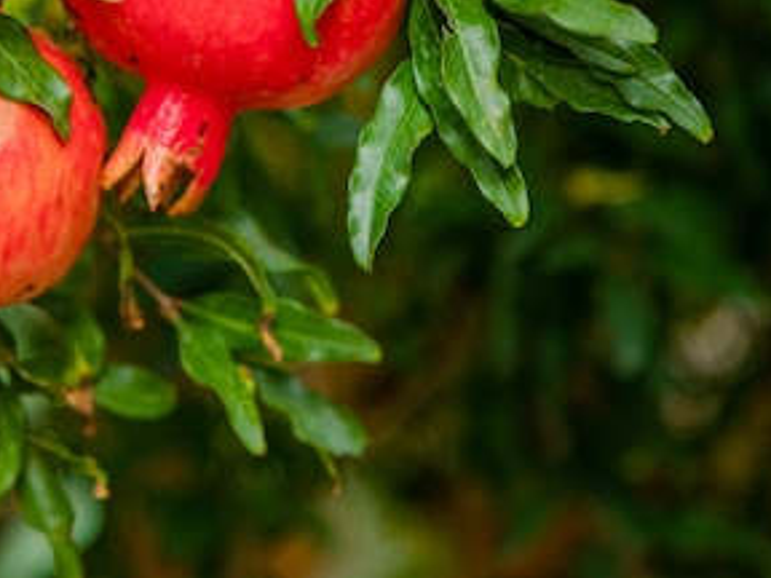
### please estimate depth for the pomegranate calyx at column 169, row 148
Approx. 74.2 cm.

### I need to know if the point at column 469, row 113 is closer than 30 cm to the camera. Write 1 for yes and 0 for no.
0

### Now find how far the point at column 469, row 113 is from the pomegranate calyx at column 169, row 148.
Approx. 8.4 cm.

### Estimate, in the real 3D scene, the distance from the point at column 25, row 100 to the point at column 60, row 124.
Approx. 1.1 cm.

### What is the depth value of the point at column 60, row 124?
Approx. 71.7 cm.

### I need to know: is the point at column 25, row 100 over 30 cm from the camera? Write 1 for yes and 0 for no.
1

### Is the point at column 365, row 196 in excess of 40 cm from the lens? Write 1 for yes and 0 for no.
1

